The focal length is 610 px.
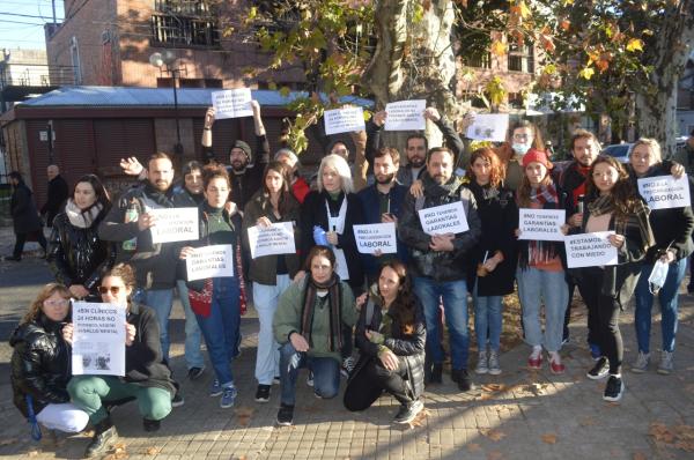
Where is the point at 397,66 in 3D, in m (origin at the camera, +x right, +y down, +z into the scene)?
(0.55, -1.80, 6.73)

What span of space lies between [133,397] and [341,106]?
156 inches

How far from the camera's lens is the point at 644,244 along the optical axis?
4.79 metres

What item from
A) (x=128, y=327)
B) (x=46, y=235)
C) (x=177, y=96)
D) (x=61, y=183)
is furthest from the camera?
(x=177, y=96)

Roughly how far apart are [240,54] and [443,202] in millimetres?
24811

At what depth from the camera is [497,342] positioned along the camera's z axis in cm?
548

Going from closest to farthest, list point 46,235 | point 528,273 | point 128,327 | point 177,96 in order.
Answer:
point 128,327
point 528,273
point 46,235
point 177,96

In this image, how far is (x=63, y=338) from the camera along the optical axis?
14.8 feet

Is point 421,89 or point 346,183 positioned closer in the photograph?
point 346,183

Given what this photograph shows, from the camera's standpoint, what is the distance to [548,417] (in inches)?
182

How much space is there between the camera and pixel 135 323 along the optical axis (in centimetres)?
458

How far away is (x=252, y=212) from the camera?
5168 mm

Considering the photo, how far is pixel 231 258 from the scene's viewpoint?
200 inches

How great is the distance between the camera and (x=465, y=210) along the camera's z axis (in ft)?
16.4

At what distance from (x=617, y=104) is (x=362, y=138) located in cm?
560

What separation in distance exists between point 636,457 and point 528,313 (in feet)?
5.37

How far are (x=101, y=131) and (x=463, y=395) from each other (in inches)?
829

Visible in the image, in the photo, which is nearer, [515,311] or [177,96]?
[515,311]

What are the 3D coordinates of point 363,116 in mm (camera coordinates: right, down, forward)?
(189, -1286, 6906)

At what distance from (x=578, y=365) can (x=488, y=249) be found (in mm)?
1492

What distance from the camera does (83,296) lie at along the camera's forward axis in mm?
4824

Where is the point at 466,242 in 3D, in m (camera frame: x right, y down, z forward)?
(0.97, 0.10, 4.96)

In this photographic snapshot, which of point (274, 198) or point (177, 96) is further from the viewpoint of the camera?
point (177, 96)
